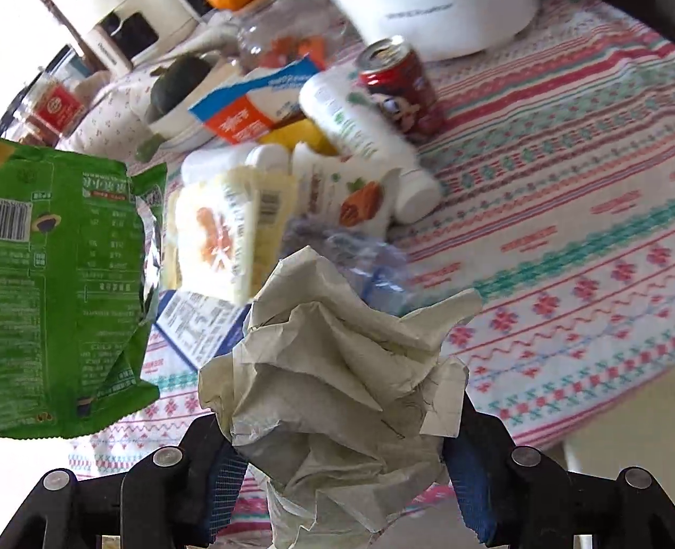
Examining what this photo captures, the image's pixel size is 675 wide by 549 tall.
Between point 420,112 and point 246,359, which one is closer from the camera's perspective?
point 246,359

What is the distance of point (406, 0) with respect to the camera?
0.857 ft

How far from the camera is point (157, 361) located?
1.102 ft

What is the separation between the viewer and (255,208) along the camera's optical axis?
225mm

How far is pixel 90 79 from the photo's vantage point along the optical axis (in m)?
0.62

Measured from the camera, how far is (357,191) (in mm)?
247

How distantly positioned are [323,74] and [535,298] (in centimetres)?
24.9

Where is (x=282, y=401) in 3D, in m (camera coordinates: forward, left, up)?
(0.085, 0.013, -0.030)

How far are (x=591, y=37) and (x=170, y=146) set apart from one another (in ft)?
1.73

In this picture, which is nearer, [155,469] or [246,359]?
[155,469]

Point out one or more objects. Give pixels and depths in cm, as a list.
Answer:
- crumpled off-white paper wad [347, 384]: 9.0 cm
- red can [403, 91]: 25.1 cm

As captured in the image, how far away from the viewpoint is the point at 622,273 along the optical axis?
17.9 centimetres

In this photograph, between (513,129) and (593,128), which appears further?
(513,129)

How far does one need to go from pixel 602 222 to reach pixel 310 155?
20.7 centimetres

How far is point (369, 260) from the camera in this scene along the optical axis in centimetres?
21.3

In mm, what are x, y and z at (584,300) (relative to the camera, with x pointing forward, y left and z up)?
(186, -144, -15)

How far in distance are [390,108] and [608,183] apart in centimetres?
17.0

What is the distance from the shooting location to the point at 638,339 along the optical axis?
6.22 inches
